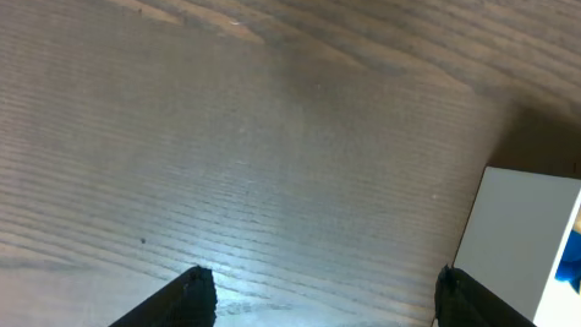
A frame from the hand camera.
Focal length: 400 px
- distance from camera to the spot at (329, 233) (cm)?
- 29.2 centimetres.
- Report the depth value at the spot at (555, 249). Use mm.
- 195 millimetres.
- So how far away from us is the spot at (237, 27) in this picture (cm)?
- 28.2 centimetres.
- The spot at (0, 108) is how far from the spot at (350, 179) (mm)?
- 246 millimetres.
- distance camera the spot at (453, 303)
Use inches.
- 3.2 inches.
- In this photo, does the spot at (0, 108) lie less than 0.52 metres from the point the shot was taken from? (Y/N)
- Y.
